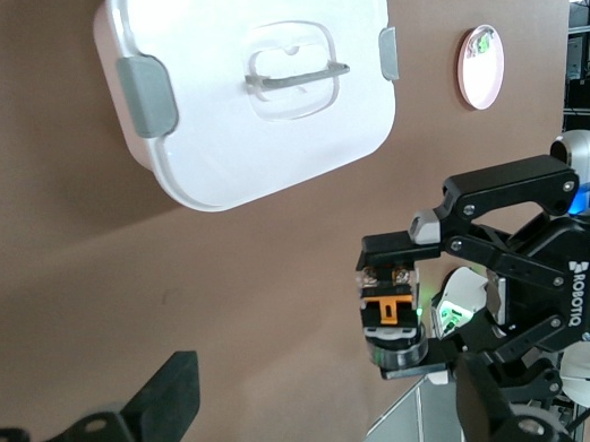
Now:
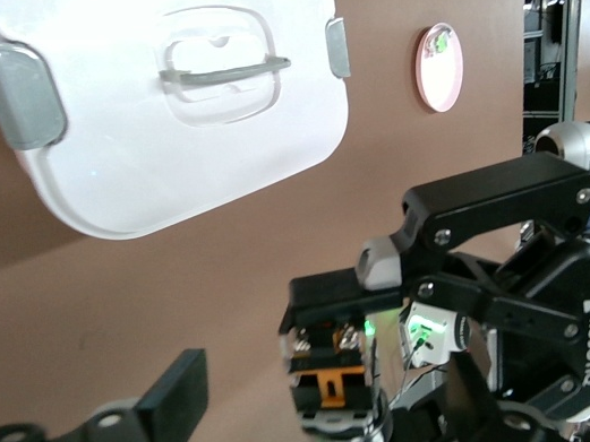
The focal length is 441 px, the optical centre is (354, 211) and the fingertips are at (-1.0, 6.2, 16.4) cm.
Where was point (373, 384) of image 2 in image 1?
[416, 309]
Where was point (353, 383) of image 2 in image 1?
[404, 307]
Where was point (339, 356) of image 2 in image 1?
[395, 287]
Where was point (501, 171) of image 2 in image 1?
[513, 167]
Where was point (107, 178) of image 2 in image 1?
[203, 161]
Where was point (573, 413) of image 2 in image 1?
[561, 347]
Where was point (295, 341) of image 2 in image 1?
[365, 277]
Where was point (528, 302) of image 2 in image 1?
[527, 259]
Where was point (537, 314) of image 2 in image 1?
[533, 267]
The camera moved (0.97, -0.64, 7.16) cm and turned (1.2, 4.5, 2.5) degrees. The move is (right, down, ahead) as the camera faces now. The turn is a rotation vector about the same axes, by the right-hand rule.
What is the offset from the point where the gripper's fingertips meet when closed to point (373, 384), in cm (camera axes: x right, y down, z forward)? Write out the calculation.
Same point in image 1: (416, 309)
Lens distortion: small
Corrected for the turn = (416, 309) rotated by (-1.2, -4.5, -2.5) degrees = (386, 316)
Parallax in y = 316 − 384 = -68 px
Pixels from centre = 316 − 211 = 105 px
Depth = (focal length × move down − pixels from centre × move ahead) ÷ parallax = (441 × (-0.64) − 105 × 7.16) ÷ (-68) = (-282.24 − 751.8) ÷ (-68) = -1034.04 ÷ (-68) = 15.2 cm
Right of the camera = (x − centre x) × depth ÷ focal length = (373 − 354) × 15.2 ÷ 441 = 0.7 cm
Down from the camera = (y − centre y) × depth ÷ focal length = (384 − 211) × 15.2 ÷ 441 = 6.0 cm
From the fingertips = (right, down, depth) − fingertips = (0.7, 6.0, 15.2) − (-1.0, 6.2, 16.4) = (1.7, -0.2, -1.2) cm
Between the fingers? yes
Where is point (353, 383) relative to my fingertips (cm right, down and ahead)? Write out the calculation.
Same point in image 1: (404, 307)
Lens distortion: small
Corrected for the turn = (404, 307) rotated by (-1.2, -4.5, -2.5) degrees = (374, 315)
Parallax in y = 315 − 383 = -68 px
Pixels from centre = 315 − 211 = 104 px
Depth = (focal length × move down − pixels from centre × move ahead) ÷ parallax = (441 × (-0.64) − 104 × 7.16) ÷ (-68) = (-282.24 − 744.64) ÷ (-68) = -1026.88 ÷ (-68) = 15.1 cm
Right of the camera = (x − centre x) × depth ÷ focal length = (353 − 354) × 15.1 ÷ 441 = 0.0 cm
Down from the camera = (y − centre y) × depth ÷ focal length = (383 − 211) × 15.1 ÷ 441 = 5.9 cm
From the fingertips = (right, down, depth) − fingertips = (0.0, 5.9, 15.1) − (-1.0, 6.2, 16.4) = (1.0, -0.3, -1.3) cm
Between the fingers? yes
